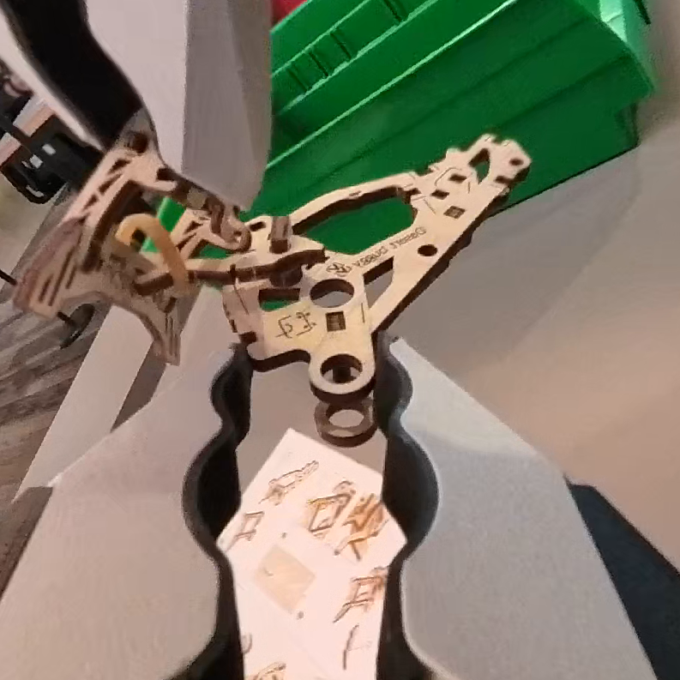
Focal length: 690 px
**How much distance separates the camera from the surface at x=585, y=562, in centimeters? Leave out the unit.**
8.0

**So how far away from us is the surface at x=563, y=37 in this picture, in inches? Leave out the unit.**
12.4

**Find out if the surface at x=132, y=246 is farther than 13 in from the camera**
No

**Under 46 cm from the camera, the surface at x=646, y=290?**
Yes

